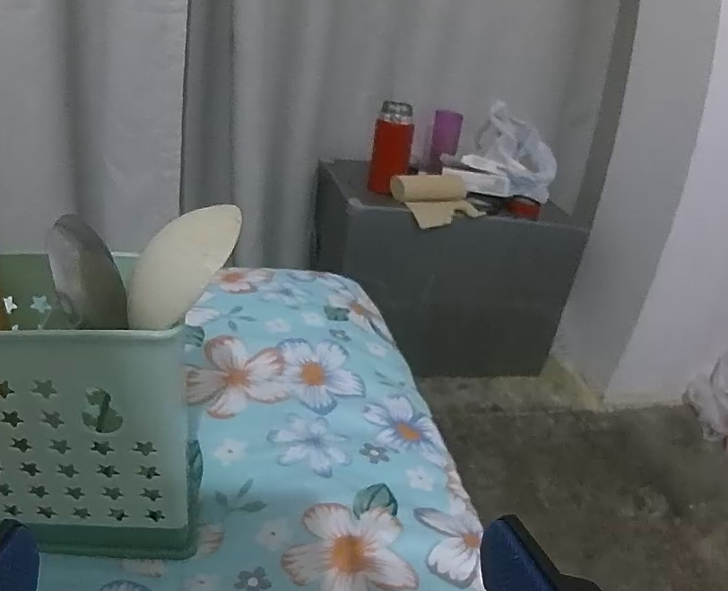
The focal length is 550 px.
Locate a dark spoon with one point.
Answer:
(91,274)

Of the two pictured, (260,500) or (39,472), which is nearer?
(39,472)

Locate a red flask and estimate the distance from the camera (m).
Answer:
(391, 144), 1.136 m

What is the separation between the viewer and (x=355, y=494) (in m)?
0.291

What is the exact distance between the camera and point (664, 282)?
1.162 m

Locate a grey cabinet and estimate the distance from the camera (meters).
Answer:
[445,279], 1.231 meters

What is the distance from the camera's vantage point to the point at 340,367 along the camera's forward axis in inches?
14.75

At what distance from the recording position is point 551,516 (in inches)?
38.83

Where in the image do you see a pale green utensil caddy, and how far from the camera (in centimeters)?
(32,449), 19.5 centimeters

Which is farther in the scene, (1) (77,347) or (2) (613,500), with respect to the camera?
(2) (613,500)

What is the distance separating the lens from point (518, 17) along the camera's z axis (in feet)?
3.612

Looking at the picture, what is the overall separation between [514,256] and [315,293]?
34.42 inches

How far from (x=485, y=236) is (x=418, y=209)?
0.549 feet

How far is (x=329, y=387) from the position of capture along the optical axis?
356 millimetres

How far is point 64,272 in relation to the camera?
0.175 metres

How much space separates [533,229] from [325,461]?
100.9 cm

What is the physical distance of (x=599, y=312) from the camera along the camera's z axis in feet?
4.282

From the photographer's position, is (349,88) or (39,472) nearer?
(39,472)

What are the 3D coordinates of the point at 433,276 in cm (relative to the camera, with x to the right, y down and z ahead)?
(15.2, -4.3, 122.0)

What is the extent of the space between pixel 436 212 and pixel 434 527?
90.6 cm

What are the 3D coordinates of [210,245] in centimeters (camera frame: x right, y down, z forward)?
(-5.3, -1.8, 19.1)
